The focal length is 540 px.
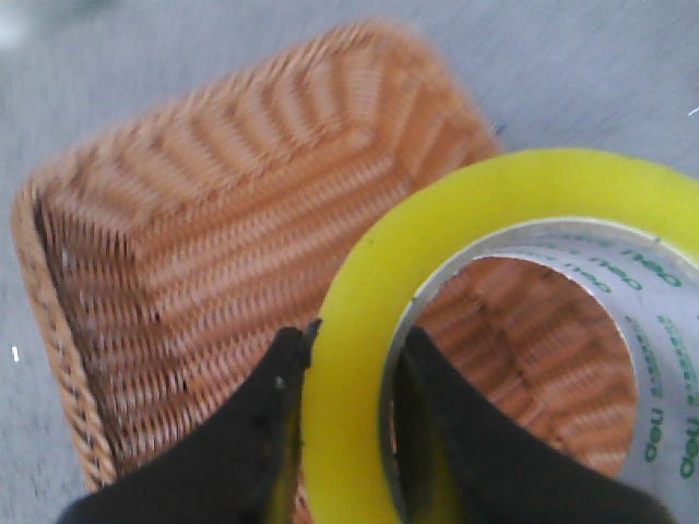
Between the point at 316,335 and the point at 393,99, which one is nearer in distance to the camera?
the point at 316,335

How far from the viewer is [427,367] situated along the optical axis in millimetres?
91

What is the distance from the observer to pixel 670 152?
0.331 metres

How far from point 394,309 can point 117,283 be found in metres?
0.239

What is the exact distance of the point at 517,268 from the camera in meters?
0.262

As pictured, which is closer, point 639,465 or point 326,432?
point 326,432

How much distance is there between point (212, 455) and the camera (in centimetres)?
6.4

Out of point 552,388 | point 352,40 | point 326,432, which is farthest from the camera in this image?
point 352,40

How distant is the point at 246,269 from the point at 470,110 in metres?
0.151

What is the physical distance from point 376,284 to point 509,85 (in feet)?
0.946

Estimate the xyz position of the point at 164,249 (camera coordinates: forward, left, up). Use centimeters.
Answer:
(31.6, 10.9, -0.5)

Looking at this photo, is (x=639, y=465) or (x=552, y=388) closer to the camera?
(x=639, y=465)

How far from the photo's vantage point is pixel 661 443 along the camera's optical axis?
0.447 ft

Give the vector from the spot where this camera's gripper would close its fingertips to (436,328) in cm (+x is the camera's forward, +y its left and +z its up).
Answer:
(17.7, -4.7, -1.5)

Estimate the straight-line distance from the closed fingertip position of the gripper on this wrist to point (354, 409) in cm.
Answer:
2.5

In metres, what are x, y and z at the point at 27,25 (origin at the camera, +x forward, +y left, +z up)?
(0.387, 0.229, 0.153)

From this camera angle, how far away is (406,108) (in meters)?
0.298

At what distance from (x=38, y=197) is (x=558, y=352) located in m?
0.268

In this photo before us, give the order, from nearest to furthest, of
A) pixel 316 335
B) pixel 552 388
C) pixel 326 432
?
pixel 326 432 < pixel 316 335 < pixel 552 388

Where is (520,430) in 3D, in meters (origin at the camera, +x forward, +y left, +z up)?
(0.075, -0.023, -0.026)

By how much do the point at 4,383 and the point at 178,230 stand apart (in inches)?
5.18

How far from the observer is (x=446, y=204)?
0.107 metres

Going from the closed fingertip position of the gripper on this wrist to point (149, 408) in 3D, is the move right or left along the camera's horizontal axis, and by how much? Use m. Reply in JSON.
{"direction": "left", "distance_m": 0.100}

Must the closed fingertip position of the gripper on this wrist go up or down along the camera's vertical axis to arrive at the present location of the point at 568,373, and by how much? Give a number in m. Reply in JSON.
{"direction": "down", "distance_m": 0.029}

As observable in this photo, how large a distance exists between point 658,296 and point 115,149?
0.253m

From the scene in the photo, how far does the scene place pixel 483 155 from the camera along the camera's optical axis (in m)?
0.264

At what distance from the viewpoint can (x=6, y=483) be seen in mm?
298
